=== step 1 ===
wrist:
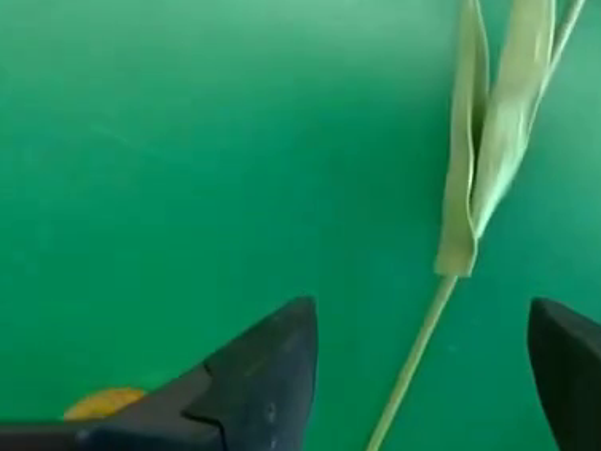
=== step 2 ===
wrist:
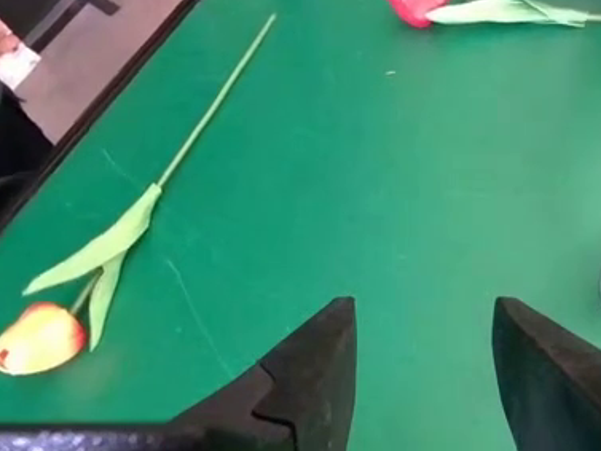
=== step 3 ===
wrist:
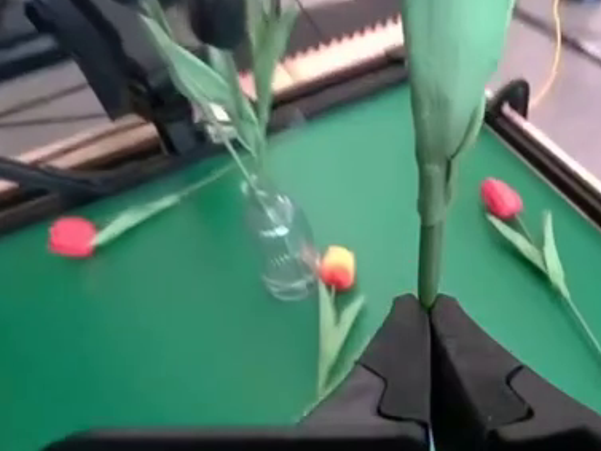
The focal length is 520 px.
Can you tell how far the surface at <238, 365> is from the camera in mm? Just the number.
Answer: 489
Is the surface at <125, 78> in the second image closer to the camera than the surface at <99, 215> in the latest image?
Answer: Yes.
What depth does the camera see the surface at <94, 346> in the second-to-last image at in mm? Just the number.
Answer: 329
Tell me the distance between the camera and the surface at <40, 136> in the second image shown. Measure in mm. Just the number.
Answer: 445
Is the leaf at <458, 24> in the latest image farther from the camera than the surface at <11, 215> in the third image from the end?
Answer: No.
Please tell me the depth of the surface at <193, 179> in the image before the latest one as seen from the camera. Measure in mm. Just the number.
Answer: 376
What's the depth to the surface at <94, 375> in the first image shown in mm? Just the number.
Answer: 228
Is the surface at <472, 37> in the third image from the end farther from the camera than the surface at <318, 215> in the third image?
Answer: No.
